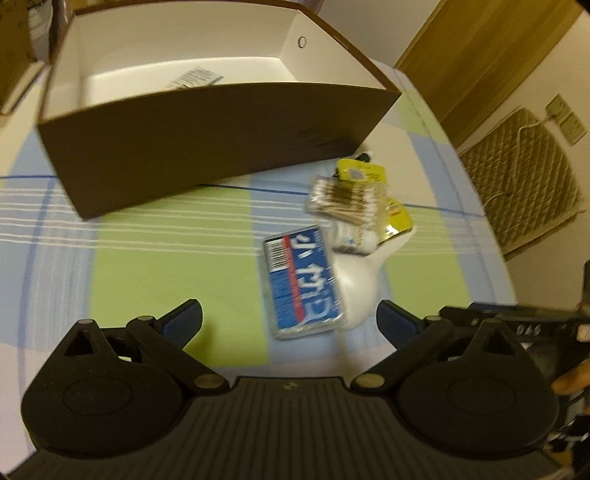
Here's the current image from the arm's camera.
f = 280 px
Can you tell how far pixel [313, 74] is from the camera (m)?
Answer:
0.367
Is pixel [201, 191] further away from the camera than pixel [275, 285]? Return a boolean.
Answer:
true
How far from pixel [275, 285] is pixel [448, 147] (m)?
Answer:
0.513
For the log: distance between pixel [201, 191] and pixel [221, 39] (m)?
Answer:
0.266
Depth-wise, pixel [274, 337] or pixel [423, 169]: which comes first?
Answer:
pixel [274, 337]
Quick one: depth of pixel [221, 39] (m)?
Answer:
0.332
